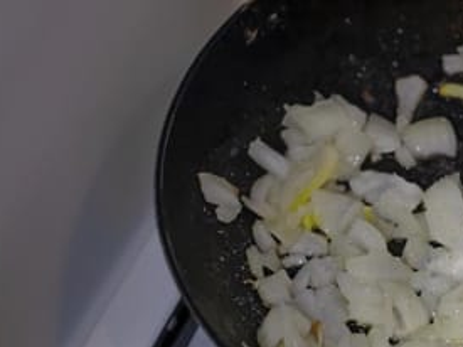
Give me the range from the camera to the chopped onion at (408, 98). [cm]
57.5 cm.
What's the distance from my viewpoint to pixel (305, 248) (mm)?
534 mm.
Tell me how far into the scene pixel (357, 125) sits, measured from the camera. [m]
0.562 m.
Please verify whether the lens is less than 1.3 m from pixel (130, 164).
Yep.
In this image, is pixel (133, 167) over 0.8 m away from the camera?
Nope.
